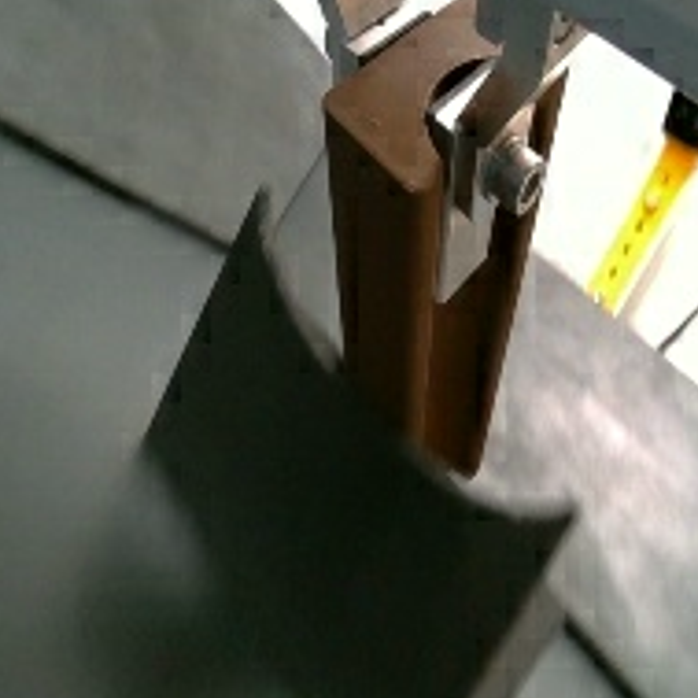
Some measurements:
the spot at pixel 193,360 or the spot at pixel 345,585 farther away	the spot at pixel 193,360
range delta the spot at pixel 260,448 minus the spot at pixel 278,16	-37 centimetres
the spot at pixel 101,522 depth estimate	15 centimetres
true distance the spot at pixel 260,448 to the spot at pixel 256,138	37 centimetres
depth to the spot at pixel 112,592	14 centimetres
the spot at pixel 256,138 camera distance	50 centimetres
